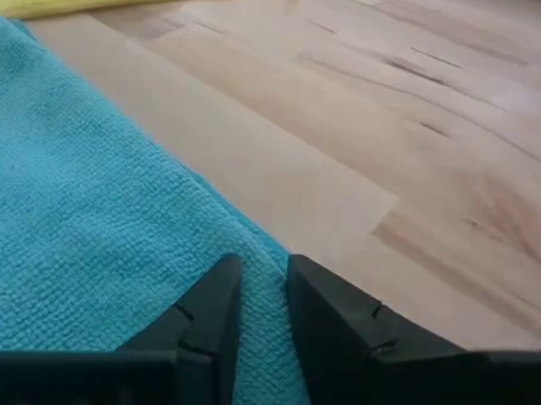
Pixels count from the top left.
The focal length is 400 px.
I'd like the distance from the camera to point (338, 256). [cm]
12.3 centimeters
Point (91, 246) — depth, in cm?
11.3 centimeters
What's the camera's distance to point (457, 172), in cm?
15.4 centimeters
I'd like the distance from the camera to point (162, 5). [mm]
229 millimeters
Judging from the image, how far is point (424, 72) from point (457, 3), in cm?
9.3 centimeters
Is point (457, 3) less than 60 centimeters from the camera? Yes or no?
yes
